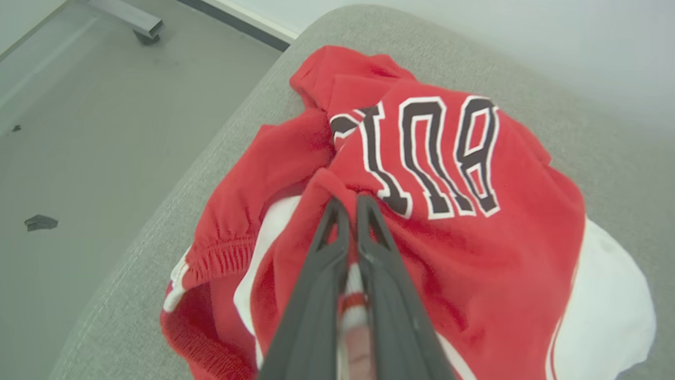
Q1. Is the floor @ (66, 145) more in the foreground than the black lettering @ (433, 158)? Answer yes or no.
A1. no

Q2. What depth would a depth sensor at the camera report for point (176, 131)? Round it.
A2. around 61 centimeters

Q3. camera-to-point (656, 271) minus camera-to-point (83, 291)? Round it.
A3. around -26 centimeters

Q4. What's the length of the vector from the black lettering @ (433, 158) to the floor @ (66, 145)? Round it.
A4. around 73 centimeters

